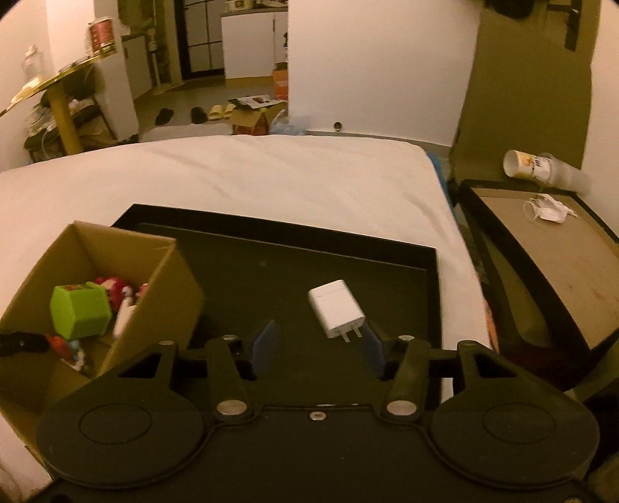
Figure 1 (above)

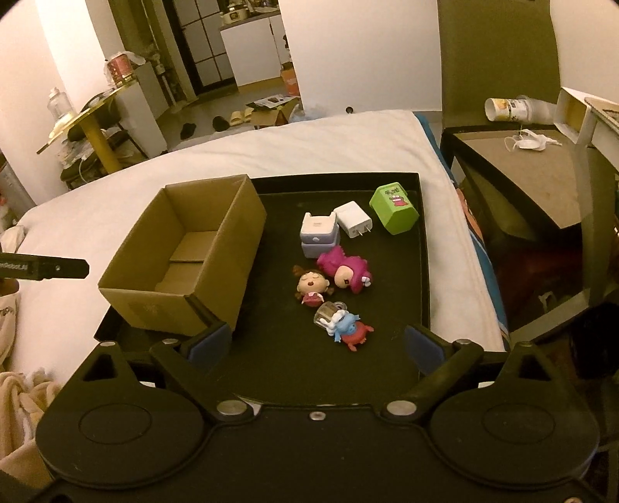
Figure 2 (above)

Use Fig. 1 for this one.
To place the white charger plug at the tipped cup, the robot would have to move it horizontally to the right in the image.
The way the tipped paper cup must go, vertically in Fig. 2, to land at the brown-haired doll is down.
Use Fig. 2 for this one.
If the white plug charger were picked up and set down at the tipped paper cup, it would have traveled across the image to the right.
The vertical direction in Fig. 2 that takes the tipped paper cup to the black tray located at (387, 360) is down.
